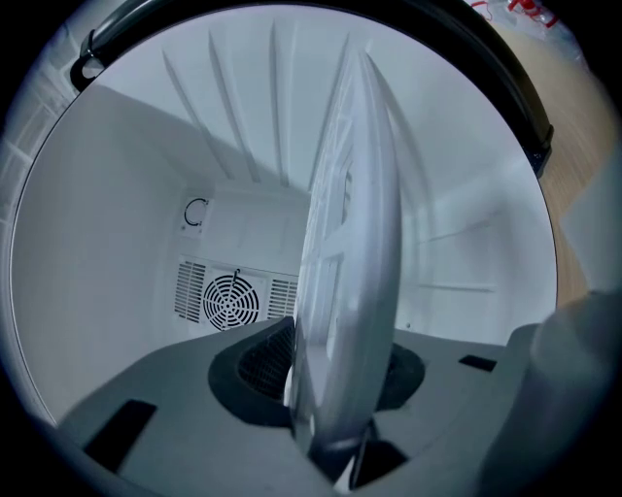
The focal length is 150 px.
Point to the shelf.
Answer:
(345, 243)

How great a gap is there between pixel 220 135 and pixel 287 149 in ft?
0.225

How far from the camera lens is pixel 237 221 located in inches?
7.73

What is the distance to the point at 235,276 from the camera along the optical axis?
7.19 inches

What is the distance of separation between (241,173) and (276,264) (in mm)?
130

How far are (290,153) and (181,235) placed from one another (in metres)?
0.201

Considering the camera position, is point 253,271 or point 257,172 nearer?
point 257,172

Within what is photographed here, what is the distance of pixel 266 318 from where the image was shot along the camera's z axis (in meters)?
0.177

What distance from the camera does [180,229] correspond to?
182 millimetres

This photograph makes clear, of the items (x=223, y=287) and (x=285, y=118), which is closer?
(x=285, y=118)

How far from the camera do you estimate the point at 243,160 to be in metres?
0.145

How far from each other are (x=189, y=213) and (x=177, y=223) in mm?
26

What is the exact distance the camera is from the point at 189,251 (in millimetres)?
180

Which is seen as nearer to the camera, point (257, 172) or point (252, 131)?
point (252, 131)

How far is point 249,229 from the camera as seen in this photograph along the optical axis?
0.197 meters

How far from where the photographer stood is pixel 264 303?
0.182 meters

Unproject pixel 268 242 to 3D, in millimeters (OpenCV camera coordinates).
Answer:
(-61, -4, 198)

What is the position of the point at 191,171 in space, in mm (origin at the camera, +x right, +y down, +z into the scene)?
(-172, -106, 162)

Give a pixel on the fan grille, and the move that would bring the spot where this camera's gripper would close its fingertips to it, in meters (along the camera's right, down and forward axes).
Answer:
(230, 299), offset (-0.118, 0.020, 0.066)
